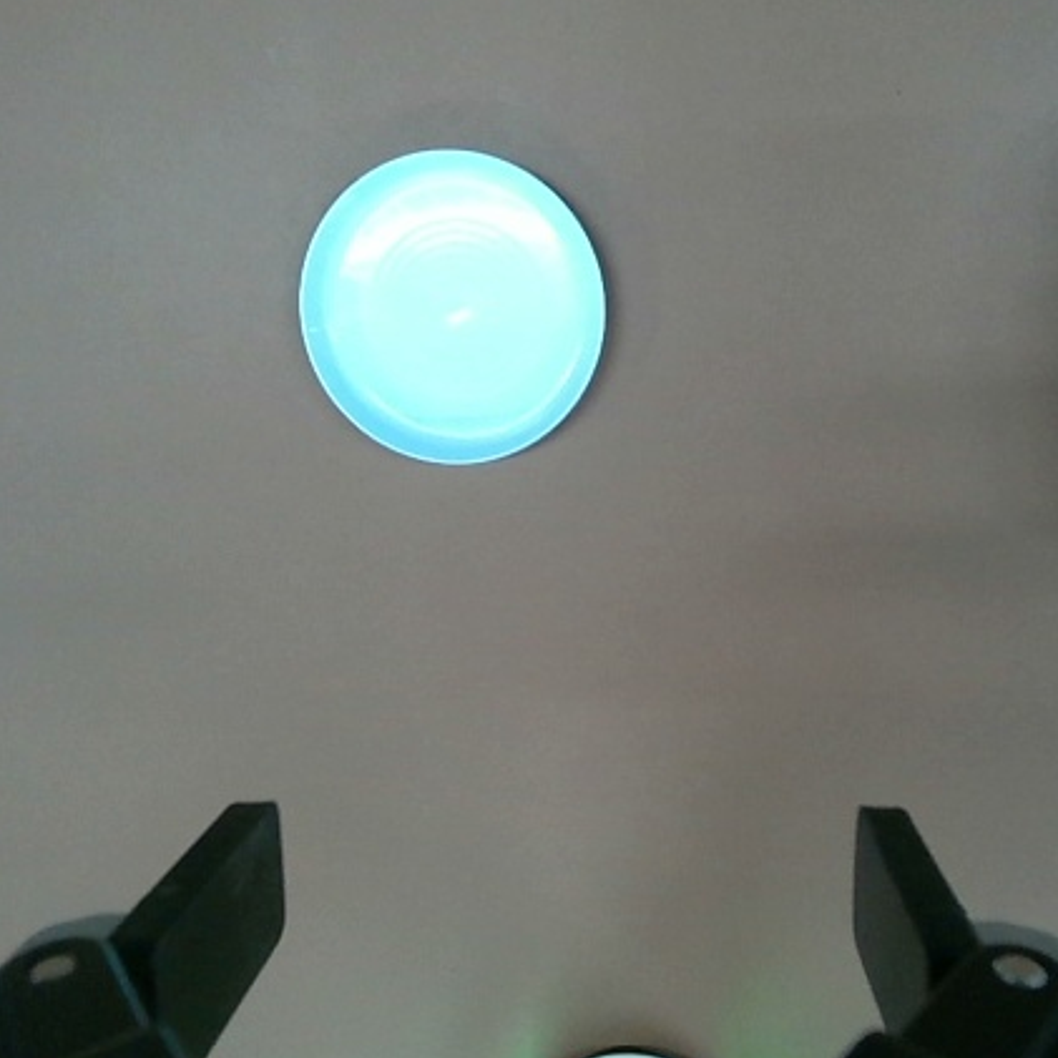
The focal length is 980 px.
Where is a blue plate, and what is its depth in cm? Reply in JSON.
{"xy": [451, 270], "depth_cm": 58.4}
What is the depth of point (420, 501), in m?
0.623
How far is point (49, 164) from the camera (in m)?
0.591
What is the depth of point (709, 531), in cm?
61.7
